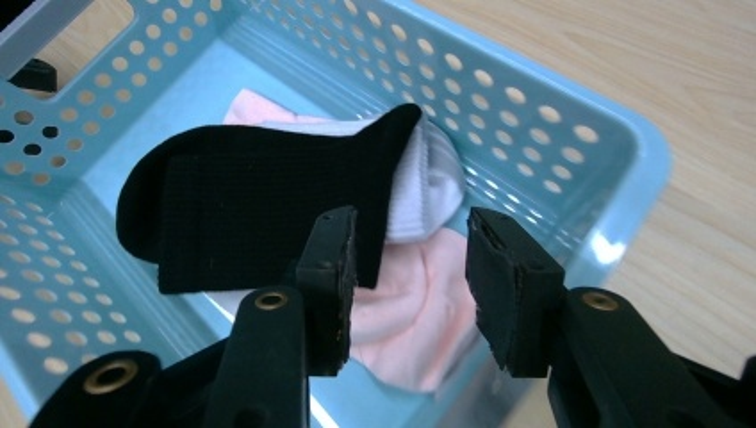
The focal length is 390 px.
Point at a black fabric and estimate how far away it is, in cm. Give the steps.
Pixel: (229, 191)
Opposite edges: (117, 204), (390, 196)
Apparent size = √((390 - 117)² + (204 - 196)²) = 273 px
Actual size ≈ 14.0 cm
Distance = focal length × actual size / apparent size = 390 × 14.0 / 273 = 20.0 cm
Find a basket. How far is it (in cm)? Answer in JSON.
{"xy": [566, 156], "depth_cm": 15.8}
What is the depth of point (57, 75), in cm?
31.4
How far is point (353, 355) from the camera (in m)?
0.193
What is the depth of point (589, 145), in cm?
14.3
